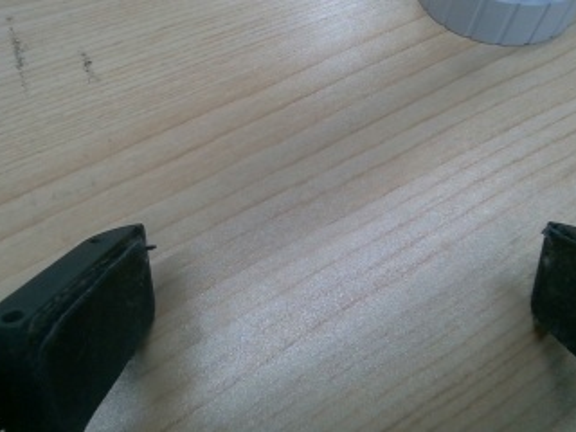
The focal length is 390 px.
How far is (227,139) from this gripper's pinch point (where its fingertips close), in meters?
0.044

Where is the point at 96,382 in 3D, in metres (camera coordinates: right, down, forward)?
(-0.033, 0.029, 0.067)

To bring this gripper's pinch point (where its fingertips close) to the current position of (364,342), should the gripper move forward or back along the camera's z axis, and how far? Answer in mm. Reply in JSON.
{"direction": "back", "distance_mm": 21}

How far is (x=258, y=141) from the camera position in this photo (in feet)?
0.388

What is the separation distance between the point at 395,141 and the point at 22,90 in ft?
0.402

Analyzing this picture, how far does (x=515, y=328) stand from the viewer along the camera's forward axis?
0.299 ft

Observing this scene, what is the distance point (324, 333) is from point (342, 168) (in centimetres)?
4.7

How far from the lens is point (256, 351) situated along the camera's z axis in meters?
0.091

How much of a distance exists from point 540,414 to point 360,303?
0.045 metres

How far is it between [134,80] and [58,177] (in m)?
0.041

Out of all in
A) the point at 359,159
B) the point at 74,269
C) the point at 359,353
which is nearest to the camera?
the point at 74,269

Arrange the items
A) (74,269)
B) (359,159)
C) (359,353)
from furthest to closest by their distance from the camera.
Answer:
(359,159)
(359,353)
(74,269)

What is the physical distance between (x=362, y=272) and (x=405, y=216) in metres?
0.020

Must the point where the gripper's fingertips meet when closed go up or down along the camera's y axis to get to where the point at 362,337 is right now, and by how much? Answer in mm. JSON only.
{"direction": "down", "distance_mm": 22}

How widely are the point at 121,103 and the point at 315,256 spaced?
81 millimetres

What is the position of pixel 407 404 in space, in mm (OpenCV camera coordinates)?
(26, 41, 85)

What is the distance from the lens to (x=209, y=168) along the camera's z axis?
11.5cm

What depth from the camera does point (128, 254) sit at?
76 millimetres

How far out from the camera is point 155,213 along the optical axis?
0.108 metres

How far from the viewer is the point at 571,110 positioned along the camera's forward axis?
120mm

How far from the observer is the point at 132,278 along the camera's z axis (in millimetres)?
78

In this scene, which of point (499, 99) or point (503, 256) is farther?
point (499, 99)

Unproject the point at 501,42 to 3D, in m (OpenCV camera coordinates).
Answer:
(0.074, -0.061, 0.133)

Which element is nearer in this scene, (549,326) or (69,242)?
(549,326)

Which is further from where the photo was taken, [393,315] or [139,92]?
[139,92]

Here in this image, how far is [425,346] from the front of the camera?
9.0 cm

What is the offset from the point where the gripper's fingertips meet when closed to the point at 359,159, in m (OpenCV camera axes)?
(0.007, -0.023, 0.002)
